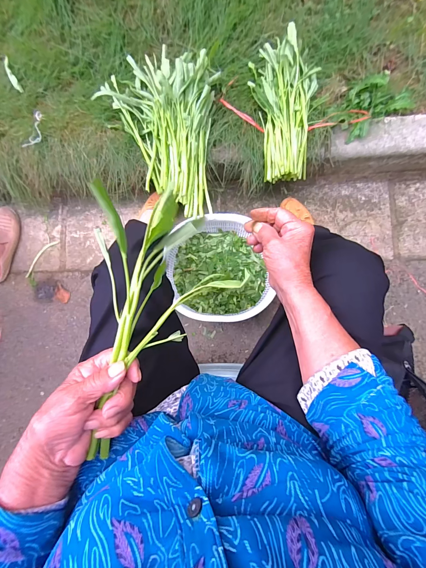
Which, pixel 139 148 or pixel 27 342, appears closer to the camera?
pixel 139 148

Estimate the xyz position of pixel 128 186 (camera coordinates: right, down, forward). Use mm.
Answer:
(-230, -264, 749)

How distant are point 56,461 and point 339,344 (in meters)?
0.312

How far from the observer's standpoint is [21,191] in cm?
76.6

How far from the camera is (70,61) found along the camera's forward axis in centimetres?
78.5

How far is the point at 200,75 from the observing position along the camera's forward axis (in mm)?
668

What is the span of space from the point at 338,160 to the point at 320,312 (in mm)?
580

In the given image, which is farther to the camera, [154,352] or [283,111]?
[283,111]

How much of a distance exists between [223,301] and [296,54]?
633 millimetres

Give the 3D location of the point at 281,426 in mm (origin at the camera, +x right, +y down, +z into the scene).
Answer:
(80, 167, 322)

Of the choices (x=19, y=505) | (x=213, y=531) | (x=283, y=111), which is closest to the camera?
(x=213, y=531)

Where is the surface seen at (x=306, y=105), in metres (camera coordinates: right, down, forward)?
(0.234, -0.445, 0.687)

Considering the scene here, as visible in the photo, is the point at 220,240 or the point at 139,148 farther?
the point at 220,240

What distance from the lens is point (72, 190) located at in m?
0.777

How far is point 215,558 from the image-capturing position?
0.159 metres

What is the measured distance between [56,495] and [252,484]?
0.193 m

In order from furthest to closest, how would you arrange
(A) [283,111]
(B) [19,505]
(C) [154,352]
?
(A) [283,111] → (C) [154,352] → (B) [19,505]

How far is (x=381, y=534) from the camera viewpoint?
7.87 inches

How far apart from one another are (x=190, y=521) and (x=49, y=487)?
15.5 centimetres

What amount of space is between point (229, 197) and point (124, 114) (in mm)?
356

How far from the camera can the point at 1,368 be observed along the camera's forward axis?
80.6cm

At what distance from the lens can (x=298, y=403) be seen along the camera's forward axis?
342 millimetres

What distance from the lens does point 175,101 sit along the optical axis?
671 mm
